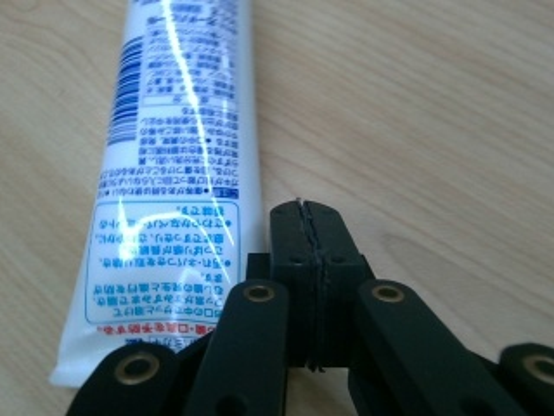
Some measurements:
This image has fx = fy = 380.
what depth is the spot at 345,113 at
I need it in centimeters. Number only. 13.4
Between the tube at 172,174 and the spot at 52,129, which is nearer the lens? tube at 172,174
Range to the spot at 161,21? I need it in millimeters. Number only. 108
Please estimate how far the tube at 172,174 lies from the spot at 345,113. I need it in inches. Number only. 2.6
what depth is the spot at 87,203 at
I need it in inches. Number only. 4.9
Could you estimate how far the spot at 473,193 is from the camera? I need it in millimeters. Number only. 121
